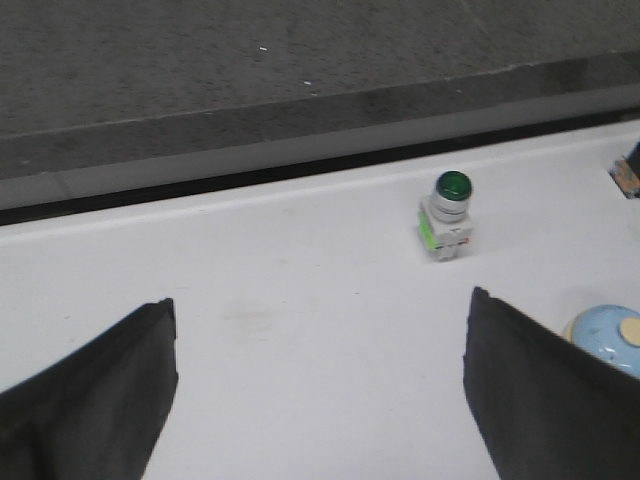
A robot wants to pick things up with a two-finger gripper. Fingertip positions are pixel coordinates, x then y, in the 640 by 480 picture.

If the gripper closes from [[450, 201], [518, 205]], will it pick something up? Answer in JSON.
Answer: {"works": false, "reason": "finger_hits_object"}

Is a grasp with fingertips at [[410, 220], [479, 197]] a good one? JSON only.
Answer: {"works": true}

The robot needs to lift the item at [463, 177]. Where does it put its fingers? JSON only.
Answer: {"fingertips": [[415, 196], [479, 219]]}

